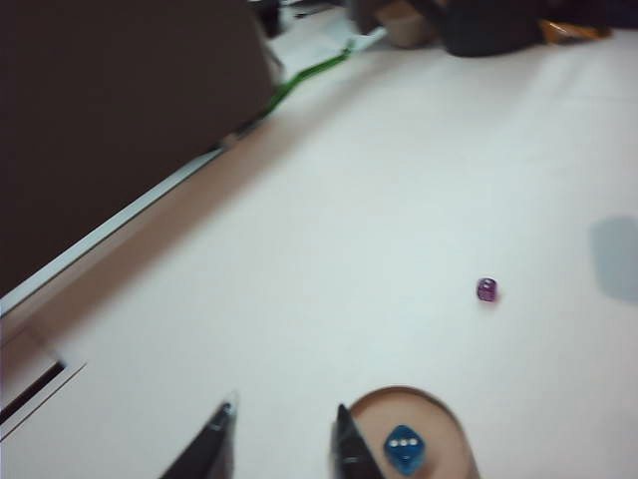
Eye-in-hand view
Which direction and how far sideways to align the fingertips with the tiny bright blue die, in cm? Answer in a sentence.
The off-center distance of the tiny bright blue die from the gripper centerline is 3.6 centimeters to the right.
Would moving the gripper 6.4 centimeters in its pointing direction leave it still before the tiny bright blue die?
no
